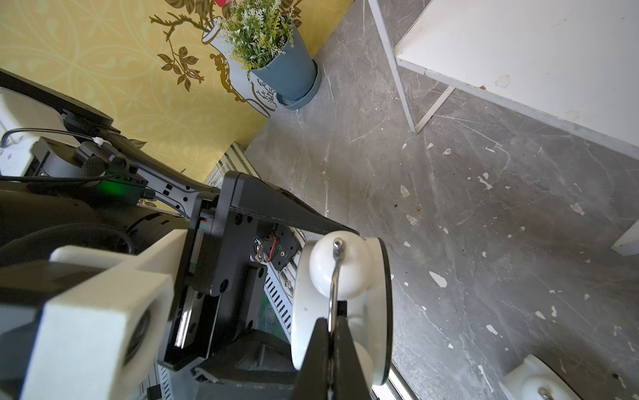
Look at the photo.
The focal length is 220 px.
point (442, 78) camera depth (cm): 24.1
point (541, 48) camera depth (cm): 19.7
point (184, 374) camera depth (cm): 12.4
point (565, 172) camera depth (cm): 29.0
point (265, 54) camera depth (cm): 47.7
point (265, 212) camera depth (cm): 13.1
